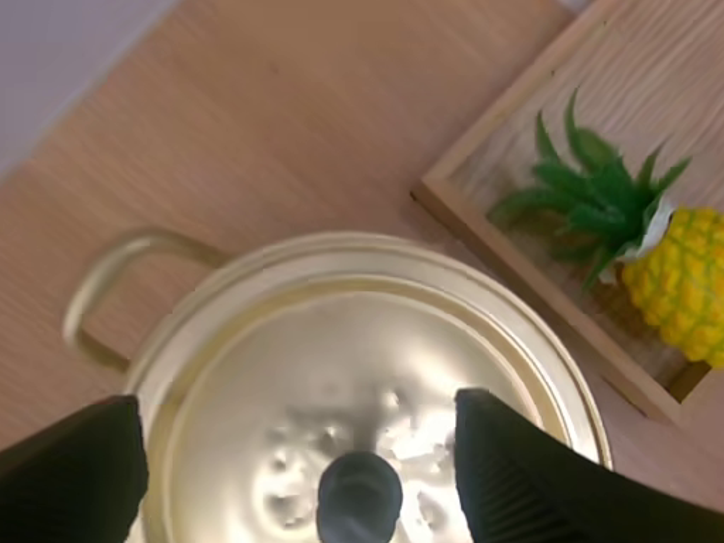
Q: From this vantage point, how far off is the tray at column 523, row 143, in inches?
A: About 10.4 inches.
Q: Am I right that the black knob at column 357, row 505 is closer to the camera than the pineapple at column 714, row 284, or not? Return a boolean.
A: true
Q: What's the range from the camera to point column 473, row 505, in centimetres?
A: About 10.6 centimetres.
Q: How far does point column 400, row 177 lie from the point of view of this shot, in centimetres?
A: Estimated at 26.7 centimetres.
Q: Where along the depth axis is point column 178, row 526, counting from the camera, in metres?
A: That's 0.183 metres.
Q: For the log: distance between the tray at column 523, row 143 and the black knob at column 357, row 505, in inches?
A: My estimate is 7.3 inches.
